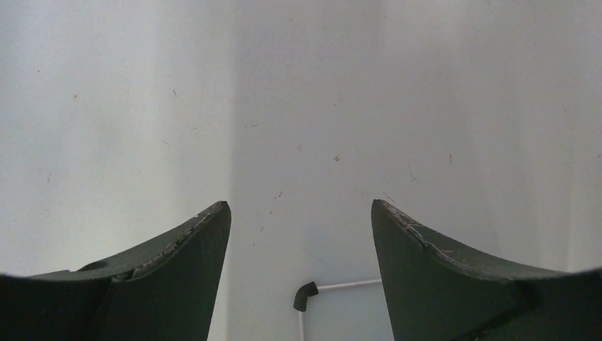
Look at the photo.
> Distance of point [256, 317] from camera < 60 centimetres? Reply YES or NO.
YES
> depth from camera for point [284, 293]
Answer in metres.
0.253 metres
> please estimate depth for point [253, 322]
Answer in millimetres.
250 millimetres
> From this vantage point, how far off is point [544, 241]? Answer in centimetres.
27.9 centimetres
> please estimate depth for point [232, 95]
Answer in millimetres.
254 millimetres
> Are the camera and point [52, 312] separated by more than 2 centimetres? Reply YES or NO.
YES
